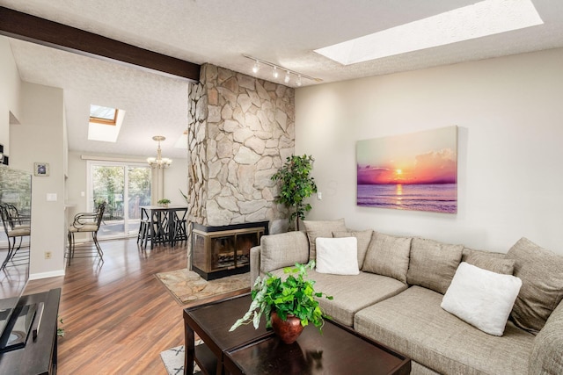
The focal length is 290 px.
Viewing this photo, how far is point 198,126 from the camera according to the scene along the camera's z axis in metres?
3.99

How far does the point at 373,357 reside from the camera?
1.45 m

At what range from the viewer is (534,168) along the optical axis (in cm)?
239

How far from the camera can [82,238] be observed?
646 cm

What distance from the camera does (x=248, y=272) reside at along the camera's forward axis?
4277mm

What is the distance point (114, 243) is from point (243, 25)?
5770 millimetres

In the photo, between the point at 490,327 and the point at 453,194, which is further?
the point at 453,194

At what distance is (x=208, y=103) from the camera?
374cm

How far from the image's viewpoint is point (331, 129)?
13.1 feet

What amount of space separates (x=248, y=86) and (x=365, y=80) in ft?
5.26

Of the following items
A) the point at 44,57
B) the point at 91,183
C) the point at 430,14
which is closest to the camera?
the point at 430,14

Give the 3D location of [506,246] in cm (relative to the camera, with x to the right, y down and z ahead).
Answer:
(198, 52, 253)

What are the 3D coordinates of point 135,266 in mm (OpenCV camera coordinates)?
(-2327, 1258, 4574)

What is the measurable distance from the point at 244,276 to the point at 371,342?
277 cm

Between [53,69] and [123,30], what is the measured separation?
5.59 feet

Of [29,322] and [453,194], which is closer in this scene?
[29,322]

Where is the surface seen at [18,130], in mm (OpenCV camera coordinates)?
(-3509, -764, 3848)

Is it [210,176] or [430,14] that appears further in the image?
[210,176]

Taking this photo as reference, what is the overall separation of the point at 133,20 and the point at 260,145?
7.10ft

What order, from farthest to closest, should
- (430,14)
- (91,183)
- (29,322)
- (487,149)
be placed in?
(91,183), (487,149), (430,14), (29,322)

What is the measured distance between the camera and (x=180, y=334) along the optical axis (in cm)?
254

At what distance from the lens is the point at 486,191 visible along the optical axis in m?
2.64

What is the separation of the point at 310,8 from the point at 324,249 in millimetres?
2188
